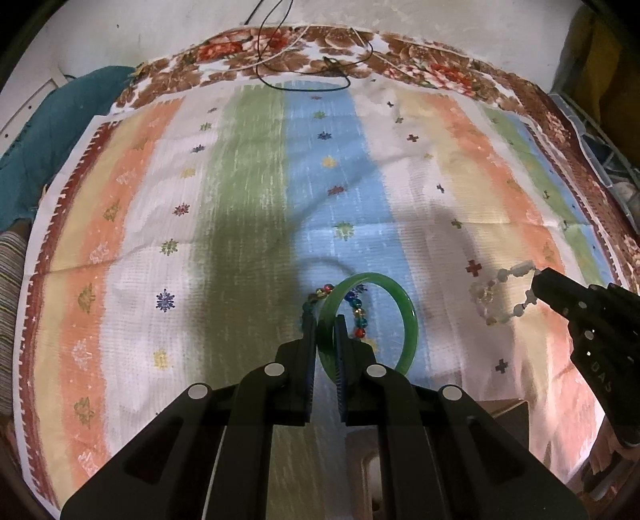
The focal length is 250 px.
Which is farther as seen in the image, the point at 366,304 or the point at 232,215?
the point at 232,215

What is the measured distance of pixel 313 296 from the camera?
0.725 feet

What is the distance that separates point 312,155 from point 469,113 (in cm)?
43.8

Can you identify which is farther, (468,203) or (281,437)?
(468,203)

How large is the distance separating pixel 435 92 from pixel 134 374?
2.499 ft

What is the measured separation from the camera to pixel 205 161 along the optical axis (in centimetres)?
28.8

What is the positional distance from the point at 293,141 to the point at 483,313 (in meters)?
0.323

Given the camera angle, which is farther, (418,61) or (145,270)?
(418,61)

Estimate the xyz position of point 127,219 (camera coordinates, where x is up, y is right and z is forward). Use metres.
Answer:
(0.057, -0.255, 0.240)

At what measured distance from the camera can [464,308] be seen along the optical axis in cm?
22.0

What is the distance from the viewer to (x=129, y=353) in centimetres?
17.2

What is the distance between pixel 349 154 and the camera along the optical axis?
30.9 centimetres

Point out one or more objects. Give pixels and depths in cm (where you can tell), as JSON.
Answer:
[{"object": "striped cloth", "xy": [248, 192], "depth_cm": 26.8}, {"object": "pale white bead bracelet", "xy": [496, 296]}, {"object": "green bangle", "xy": [408, 316]}, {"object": "wooden box", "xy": [508, 416]}]

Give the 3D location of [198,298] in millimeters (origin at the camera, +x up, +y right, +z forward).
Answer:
(-33, -118, 207)

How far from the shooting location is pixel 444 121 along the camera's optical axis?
39.1cm

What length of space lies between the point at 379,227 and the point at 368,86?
0.376 m

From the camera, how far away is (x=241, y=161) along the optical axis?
0.951ft

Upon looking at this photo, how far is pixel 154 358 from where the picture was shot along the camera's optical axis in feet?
0.574
